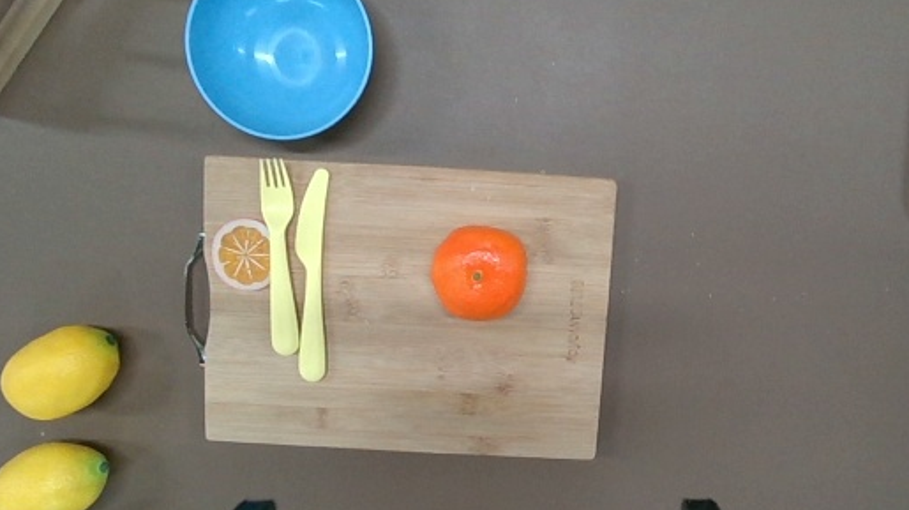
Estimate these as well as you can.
Operator: For someone facing the lens head-on, which arm, right or left, would have to reach across their body to touch the blue bowl seen at 277,27?
Robot: left
Operator: If a lid made to fit the blue bowl seen at 277,27 were put over the orange seen at 480,258, would it be too small?
Robot: no
Operator: Reading the objects left to right like words in a sentence, does the orange seen at 480,258 come after or before the pale yellow knife seen at 313,212?
Robot: after
Operator: If I want to set a napkin beside the pale yellow knife seen at 313,212 on the side away from the orange seen at 480,258, which side of the pale yellow knife seen at 313,212 is that in the image, right or left?
Robot: left
